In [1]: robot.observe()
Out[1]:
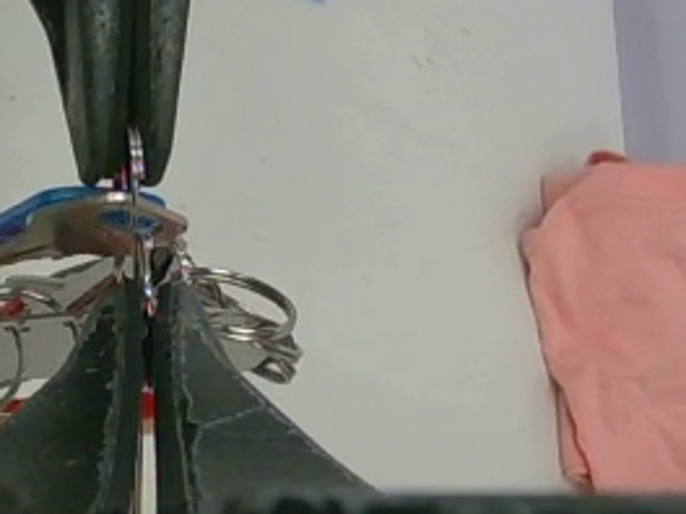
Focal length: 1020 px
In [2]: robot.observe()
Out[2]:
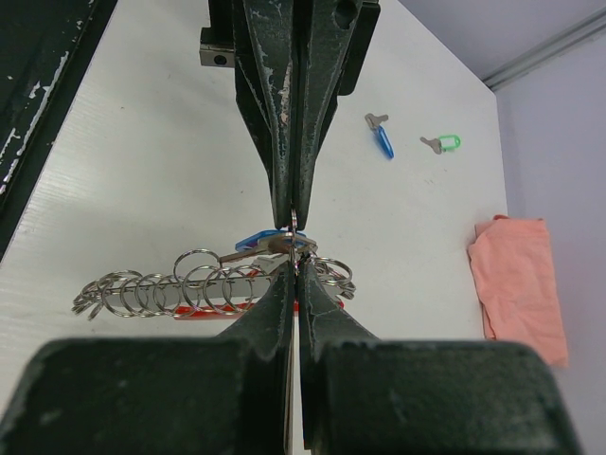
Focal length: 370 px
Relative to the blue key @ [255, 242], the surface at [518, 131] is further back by 59.4 centimeters.
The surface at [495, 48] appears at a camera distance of 77.2 centimeters.
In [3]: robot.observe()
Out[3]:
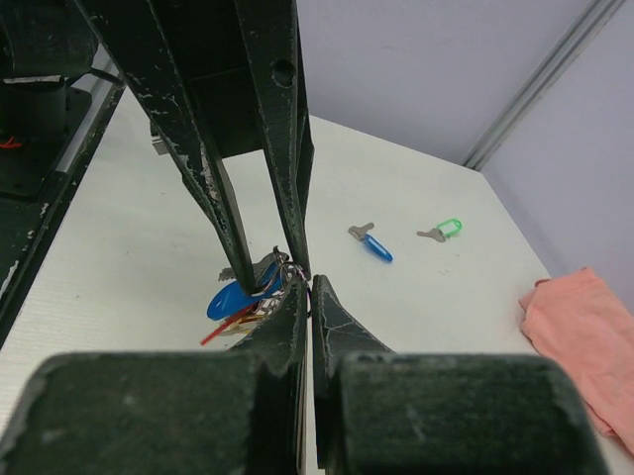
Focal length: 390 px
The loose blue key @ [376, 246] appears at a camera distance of 48.7 centimeters.
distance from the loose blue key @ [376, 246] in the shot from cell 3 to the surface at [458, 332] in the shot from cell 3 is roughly 13.9 centimeters
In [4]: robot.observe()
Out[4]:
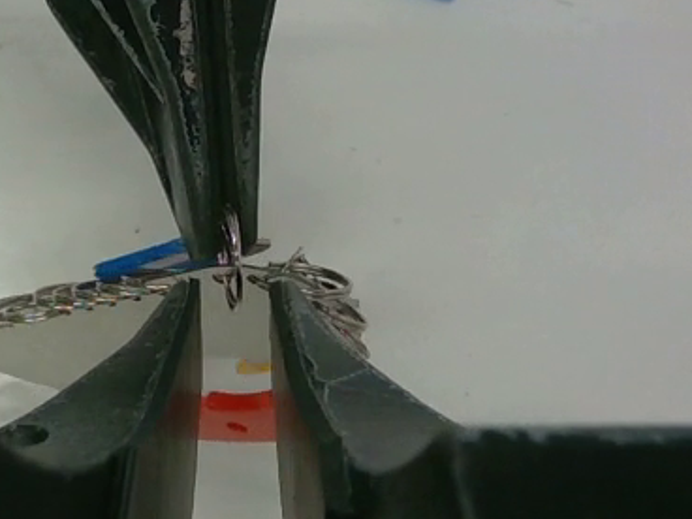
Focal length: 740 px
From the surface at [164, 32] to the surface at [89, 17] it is 4.5 centimeters.
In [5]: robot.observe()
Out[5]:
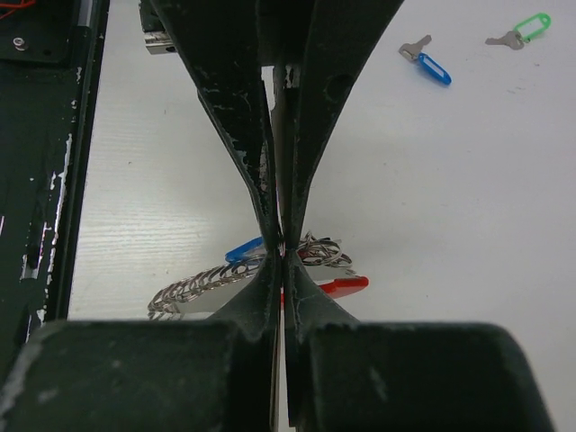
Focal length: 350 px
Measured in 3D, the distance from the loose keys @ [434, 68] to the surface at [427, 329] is 41.4 centimeters.
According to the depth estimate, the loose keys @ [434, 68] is 38.0 centimeters from the camera.
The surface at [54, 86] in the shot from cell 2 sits 27.5 centimeters from the camera.
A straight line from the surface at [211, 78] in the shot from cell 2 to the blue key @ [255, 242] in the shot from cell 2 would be 26.5 centimeters long.
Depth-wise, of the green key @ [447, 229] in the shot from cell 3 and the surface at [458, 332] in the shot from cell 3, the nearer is the surface at [458, 332] in the shot from cell 3.
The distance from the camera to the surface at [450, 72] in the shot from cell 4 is 41.6 centimeters.
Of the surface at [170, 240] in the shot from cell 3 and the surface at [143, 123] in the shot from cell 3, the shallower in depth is the surface at [170, 240] in the shot from cell 3.
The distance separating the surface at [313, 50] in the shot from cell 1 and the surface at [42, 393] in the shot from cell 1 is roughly 42.3 centimeters.
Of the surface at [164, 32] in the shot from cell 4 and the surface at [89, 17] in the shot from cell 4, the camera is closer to the surface at [164, 32] in the shot from cell 4.
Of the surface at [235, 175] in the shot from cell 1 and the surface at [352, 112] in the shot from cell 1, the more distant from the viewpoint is the surface at [352, 112] in the shot from cell 1.
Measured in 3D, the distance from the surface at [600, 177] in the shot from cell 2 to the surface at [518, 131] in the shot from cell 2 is 19.1 centimeters.
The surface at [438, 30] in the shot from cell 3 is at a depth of 66.7 centimeters.
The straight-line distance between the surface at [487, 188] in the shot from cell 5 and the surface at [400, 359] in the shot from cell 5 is 37.7 centimeters.
